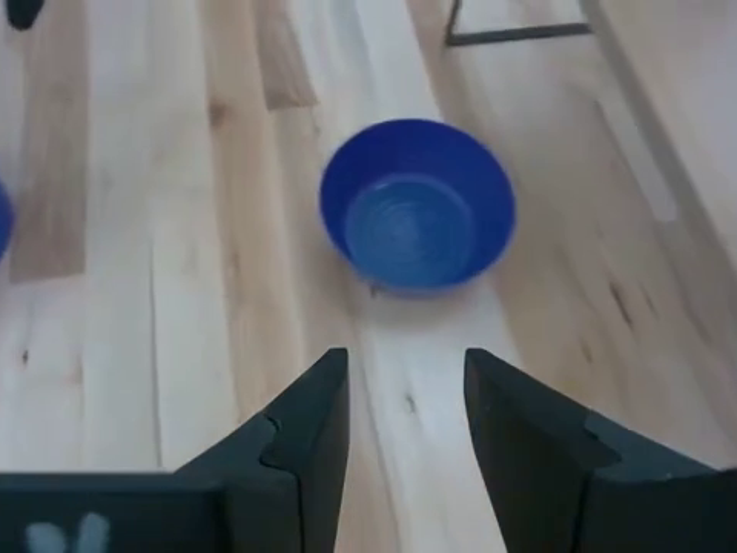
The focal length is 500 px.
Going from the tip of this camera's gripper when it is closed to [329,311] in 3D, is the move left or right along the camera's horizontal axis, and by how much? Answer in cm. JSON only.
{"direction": "left", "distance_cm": 3.3}

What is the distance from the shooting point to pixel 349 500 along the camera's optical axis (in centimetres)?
26.7

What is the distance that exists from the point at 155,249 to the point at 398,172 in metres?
0.168

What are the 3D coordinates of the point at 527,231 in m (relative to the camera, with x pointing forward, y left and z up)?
(0.343, -0.109, 0.031)

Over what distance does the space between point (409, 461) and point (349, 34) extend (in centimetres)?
32.8

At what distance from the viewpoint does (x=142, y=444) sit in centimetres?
26.9

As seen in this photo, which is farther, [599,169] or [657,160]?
[599,169]

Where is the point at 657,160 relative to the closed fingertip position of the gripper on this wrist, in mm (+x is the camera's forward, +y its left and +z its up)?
(96, -110, 66)

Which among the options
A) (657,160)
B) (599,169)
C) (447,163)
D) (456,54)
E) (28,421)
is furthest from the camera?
(456,54)

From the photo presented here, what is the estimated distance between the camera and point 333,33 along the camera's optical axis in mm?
404

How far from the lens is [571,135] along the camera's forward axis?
37.8cm

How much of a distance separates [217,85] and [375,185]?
149 millimetres

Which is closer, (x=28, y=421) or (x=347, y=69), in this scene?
(x=28, y=421)

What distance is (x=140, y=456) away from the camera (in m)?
0.267

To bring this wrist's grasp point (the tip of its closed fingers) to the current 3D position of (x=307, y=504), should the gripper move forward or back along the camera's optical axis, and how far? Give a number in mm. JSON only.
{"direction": "back", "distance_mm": 47}

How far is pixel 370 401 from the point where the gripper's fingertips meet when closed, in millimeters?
188

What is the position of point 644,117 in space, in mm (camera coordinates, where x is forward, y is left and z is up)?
(209, -115, 67)

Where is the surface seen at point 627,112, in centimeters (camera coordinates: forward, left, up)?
(39.1, -20.2, 12.8)

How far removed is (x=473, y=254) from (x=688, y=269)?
0.150 m

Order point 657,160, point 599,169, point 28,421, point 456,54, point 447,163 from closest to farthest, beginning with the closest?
1. point 657,160
2. point 28,421
3. point 447,163
4. point 599,169
5. point 456,54

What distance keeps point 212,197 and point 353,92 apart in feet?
0.445

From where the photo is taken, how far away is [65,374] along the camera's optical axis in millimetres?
281

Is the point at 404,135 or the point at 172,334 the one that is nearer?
the point at 172,334

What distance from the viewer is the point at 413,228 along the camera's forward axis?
1.103 ft

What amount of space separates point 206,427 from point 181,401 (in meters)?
0.021

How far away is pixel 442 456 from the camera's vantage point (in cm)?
28.0

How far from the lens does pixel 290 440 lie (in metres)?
0.066
